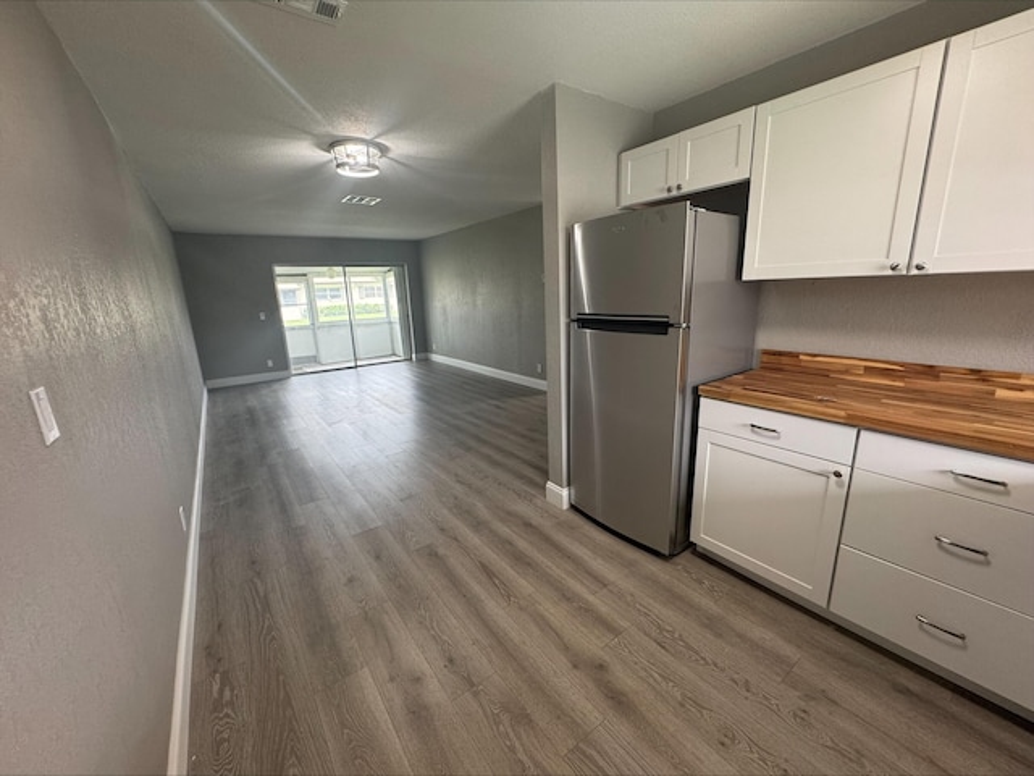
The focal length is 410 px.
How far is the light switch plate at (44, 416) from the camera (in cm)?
87.4
